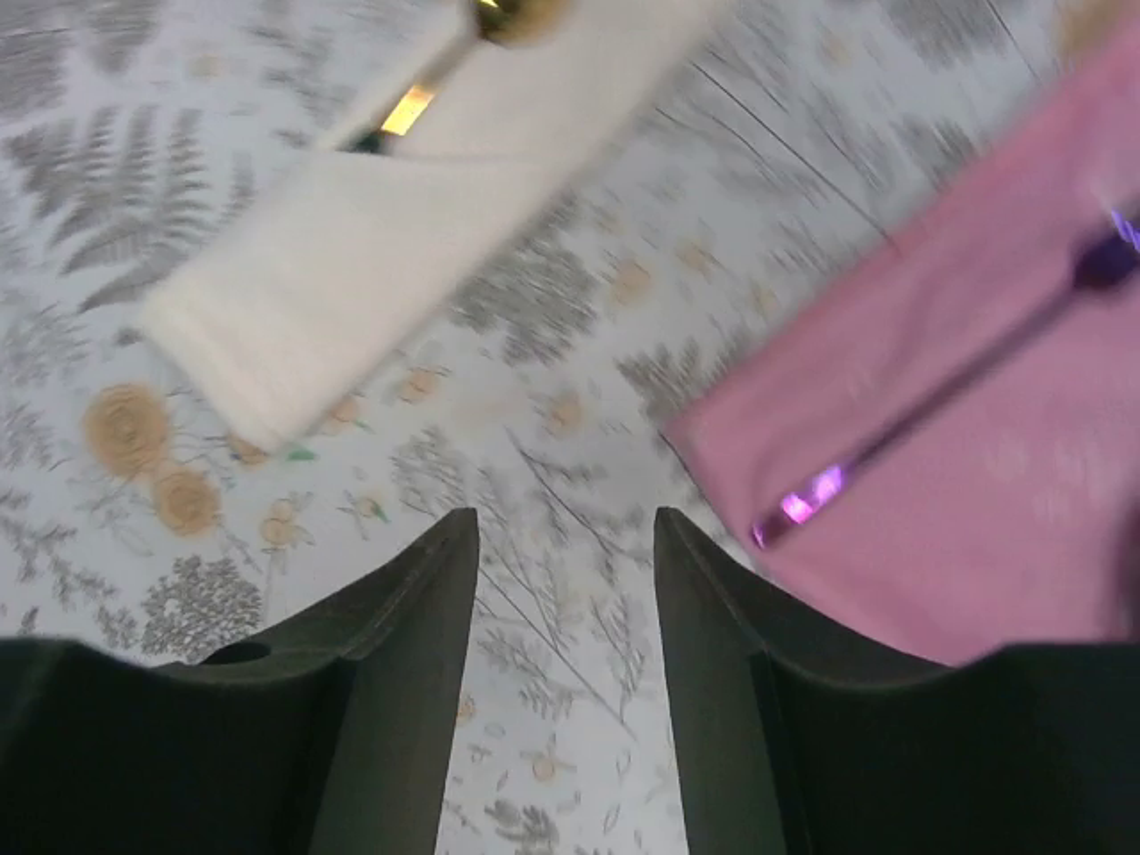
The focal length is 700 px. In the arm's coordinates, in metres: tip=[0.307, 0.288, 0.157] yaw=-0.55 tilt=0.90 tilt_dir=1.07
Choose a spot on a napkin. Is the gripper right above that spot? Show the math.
Napkin: pixel (346, 253)
Spot straight below the gripper: (592, 490)
Error right in the image ~ -0.095 m
Error up in the image ~ 0.093 m
Image right, in the arm's axes = (cos(yaw), sin(yaw)) = (cos(-0.55), sin(-0.55)) = (0.853, -0.523)
Image up, in the arm's axes = (-sin(yaw), cos(yaw)) = (0.523, 0.853)
Move = error right * image right + error up * image up = -0.095 * (0.853, -0.523) + 0.093 * (0.523, 0.853) = (-0.032, 0.129) m
Goal = tip + move = (0.307, 0.288) + (-0.032, 0.129) = (0.275, 0.417) m
Distance to move = sqrt((-0.032)**2 + 0.129**2) = 0.133 m
Lined up (within 0.02 m)? 0.133 >= 0.02, so no
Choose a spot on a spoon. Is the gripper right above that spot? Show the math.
Spoon: pixel (508, 31)
Spot straight below the gripper: (592, 490)
Error right in the image ~ -0.033 m
Error up in the image ~ 0.184 m
Image right, in the arm's axes = (cos(yaw), sin(yaw)) = (cos(-0.55), sin(-0.55)) = (0.853, -0.523)
Image up, in the arm's axes = (-sin(yaw), cos(yaw)) = (0.523, 0.853)
Move = error right * image right + error up * image up = -0.033 * (0.853, -0.523) + 0.184 * (0.523, 0.853) = (0.068, 0.174) m
Goal = tip + move = (0.307, 0.288) + (0.068, 0.174) = (0.375, 0.462) m
Distance to move = sqrt(0.068**2 + 0.174**2) = 0.187 m
Lined up (within 0.02 m)? 0.187 >= 0.02, so no
